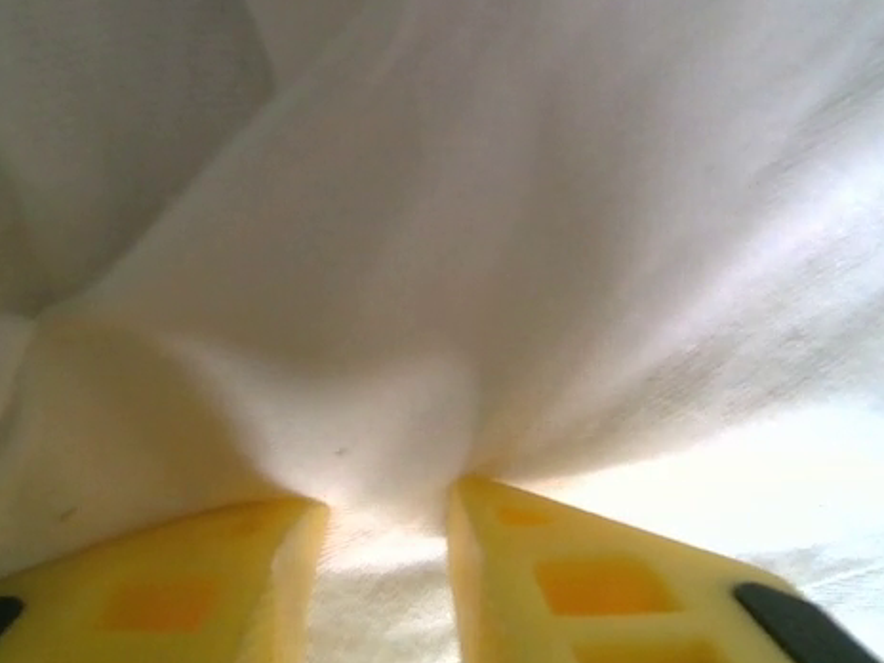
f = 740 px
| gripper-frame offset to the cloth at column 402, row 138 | 0.001 meters right / 0.054 meters up / 0.015 meters back |
